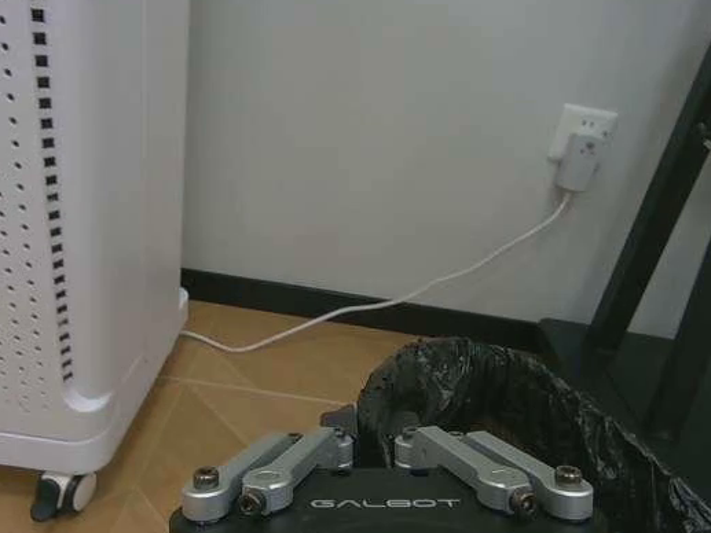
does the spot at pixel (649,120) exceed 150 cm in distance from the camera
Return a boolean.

false

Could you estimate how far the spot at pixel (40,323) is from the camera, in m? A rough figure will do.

0.45 m

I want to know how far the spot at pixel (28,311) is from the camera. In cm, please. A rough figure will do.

44 cm

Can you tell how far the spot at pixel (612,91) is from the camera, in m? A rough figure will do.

0.84 m

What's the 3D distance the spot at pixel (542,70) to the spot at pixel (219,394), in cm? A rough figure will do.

67 cm

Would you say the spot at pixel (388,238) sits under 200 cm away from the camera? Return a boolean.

true

